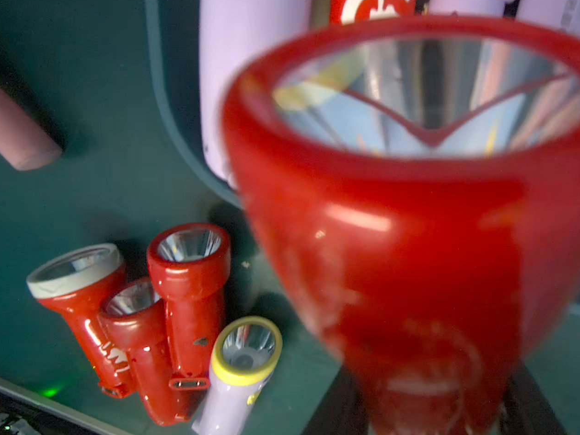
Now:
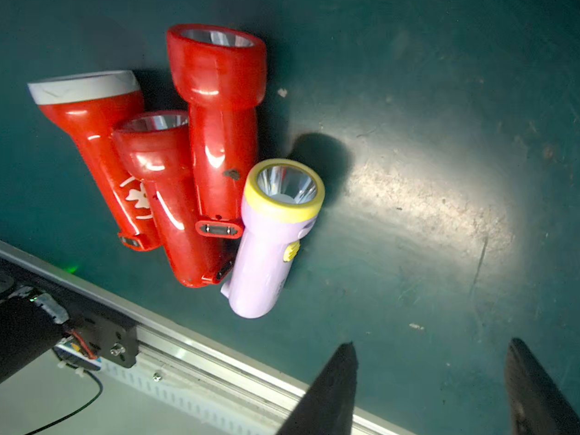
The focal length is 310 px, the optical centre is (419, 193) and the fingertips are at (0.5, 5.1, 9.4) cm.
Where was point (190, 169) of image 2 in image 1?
[165, 338]
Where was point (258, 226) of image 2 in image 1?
[222, 388]
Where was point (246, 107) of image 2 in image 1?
[212, 293]
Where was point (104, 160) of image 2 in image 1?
[88, 329]
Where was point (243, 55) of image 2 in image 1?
[208, 262]
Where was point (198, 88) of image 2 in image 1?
[171, 290]
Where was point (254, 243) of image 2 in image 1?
[220, 396]
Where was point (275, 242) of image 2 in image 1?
[237, 395]
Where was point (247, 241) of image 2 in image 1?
[213, 394]
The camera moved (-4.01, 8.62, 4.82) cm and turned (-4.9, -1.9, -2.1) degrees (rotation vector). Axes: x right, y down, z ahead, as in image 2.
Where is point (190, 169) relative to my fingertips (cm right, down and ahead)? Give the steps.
In image 1: (165, 338)
Lens distortion: small, but non-square pixels can throw off triangulation
Estimated depth ≈ 19.5 cm
Right of the camera = (x - centre x) · depth / focal length = (190 - 419) · 19.5 / 310 = -14.4 cm
Down from the camera = (y - centre y) · depth / focal length = (169 - 193) · 19.5 / 310 = -1.5 cm
Offset = (right, down, depth) - fingertips = (-14.4, -1.5, 19.5) - (0.5, 5.1, 9.4) = (-14.9, -6.6, 10.1) cm
Between the fingers? no
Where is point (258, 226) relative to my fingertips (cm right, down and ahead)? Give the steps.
In image 1: (222, 388)
Lens distortion: small, but non-square pixels can throw off triangulation
Estimated depth ≈ 18.7 cm
Right of the camera = (x - centre x) · depth / focal length = (258 - 419) · 18.7 / 310 = -9.7 cm
Down from the camera = (y - centre y) · depth / focal length = (226 - 193) · 18.7 / 310 = 2.0 cm
Offset = (right, down, depth) - fingertips = (-9.7, 2.0, 18.7) - (0.5, 5.1, 9.4) = (-10.2, -3.1, 9.3) cm
Between the fingers? no
